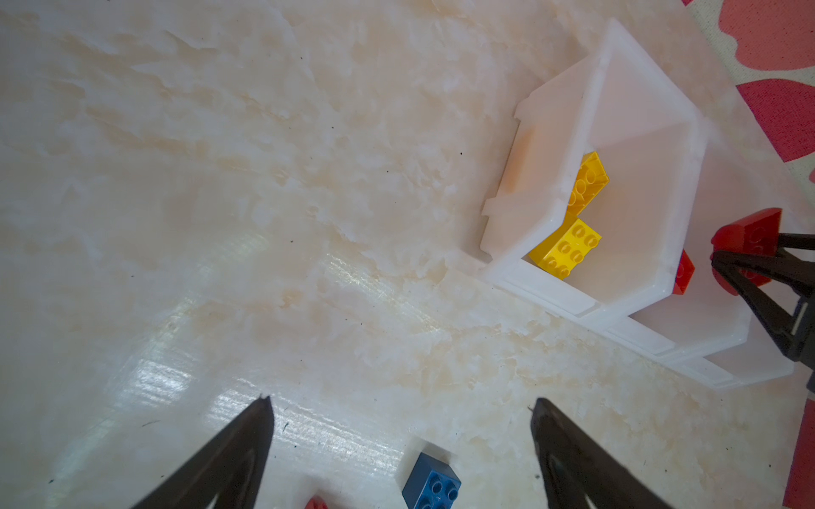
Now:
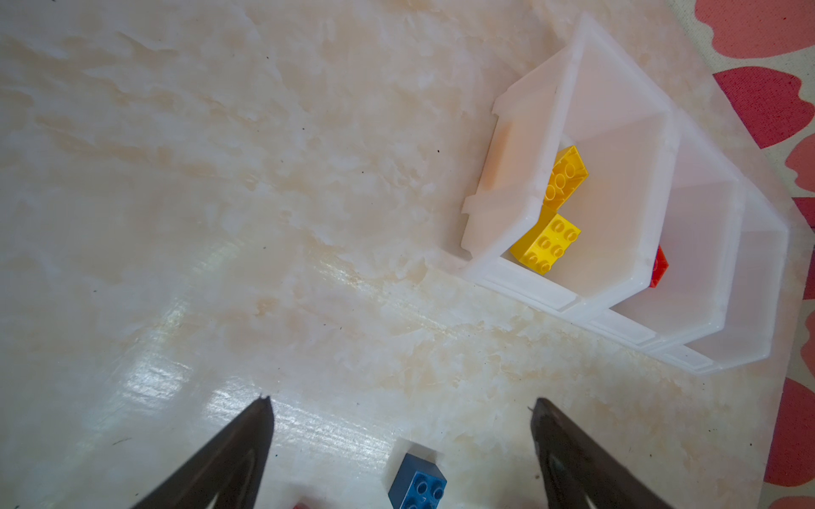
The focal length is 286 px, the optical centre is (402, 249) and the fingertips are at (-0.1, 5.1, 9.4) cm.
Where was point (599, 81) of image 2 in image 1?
[624, 88]
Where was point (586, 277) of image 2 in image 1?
[606, 283]
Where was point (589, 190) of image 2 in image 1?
[610, 196]
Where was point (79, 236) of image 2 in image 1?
[119, 222]
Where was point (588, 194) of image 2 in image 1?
[608, 200]
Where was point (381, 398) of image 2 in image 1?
[398, 396]
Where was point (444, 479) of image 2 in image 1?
[458, 480]
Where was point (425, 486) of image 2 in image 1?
[440, 486]
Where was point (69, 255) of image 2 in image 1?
[109, 240]
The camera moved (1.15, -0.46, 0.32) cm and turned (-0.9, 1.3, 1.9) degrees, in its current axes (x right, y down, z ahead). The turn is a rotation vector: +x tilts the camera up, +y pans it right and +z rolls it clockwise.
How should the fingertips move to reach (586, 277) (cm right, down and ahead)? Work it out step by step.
In image 1: (606, 283)
Lens distortion: small
Without the rotation = (606, 283) rotated by (0.9, -1.3, -1.9) degrees = (597, 271)
Disparity in x = 597 - 586 = 11 px
Pixels from centre = 597 - 402 = 195 px
Depth = (focal length * move right - pixels from centre * move ahead) / disparity = (286 * 1.15 - 195 * 0.32) / 11 = (328.9 - 62.4) / 11 = 266.5 / 11 = 24.2 cm
Right of the camera: about 15.6 cm
Down from the camera: about 2.2 cm
Offset = (right, down, depth) - fingertips = (15.6, 2.2, 24.2) - (-0.1, 5.1, 9.4) = (15.7, -2.9, 14.8) cm
Would the fingertips close on that exact spot? no
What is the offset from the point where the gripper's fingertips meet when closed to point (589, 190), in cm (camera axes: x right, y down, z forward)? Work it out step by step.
In image 1: (610, 196)
Lens distortion: small
Without the rotation = (610, 196) rotated by (0.9, -1.3, -1.9) degrees = (599, 186)
Disparity in x = 599 - 589 = 10 px
Pixels from centre = 599 - 402 = 197 px
Depth = (focal length * move right - pixels from centre * move ahead) / disparity = (286 * 1.15 - 197 * 0.32) / 10 = (328.9 - 63.04) / 10 = 265.86 / 10 = 26.6 cm
Right of the camera: about 17.5 cm
Down from the camera: about -5.2 cm
Offset = (right, down, depth) - fingertips = (17.5, -5.2, 26.6) - (-0.1, 5.1, 9.4) = (17.6, -10.3, 17.2) cm
Would the fingertips close on that exact spot? no
